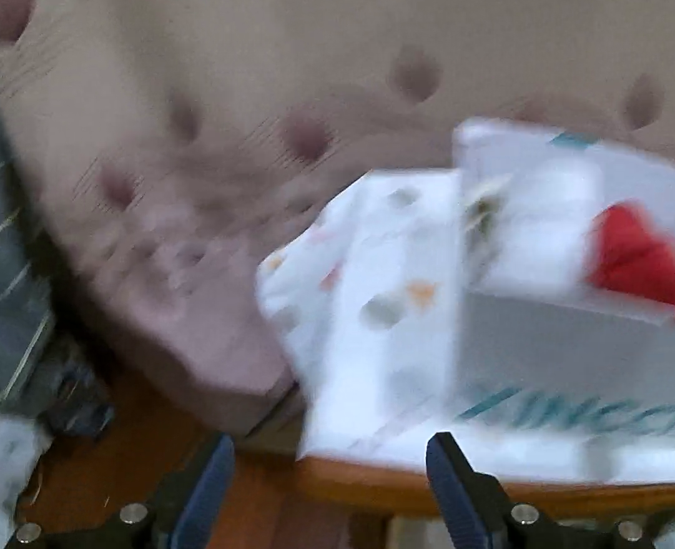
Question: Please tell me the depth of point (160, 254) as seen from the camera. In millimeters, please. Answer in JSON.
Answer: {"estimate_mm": 575}

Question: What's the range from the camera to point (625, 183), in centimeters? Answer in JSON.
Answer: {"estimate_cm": 30.5}

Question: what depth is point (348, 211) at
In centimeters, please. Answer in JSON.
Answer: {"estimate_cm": 49.3}

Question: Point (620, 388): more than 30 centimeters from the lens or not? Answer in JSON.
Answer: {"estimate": false}

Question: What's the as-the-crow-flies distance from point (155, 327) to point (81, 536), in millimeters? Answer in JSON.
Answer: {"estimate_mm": 595}

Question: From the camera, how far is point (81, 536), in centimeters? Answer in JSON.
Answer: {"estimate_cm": 5.6}

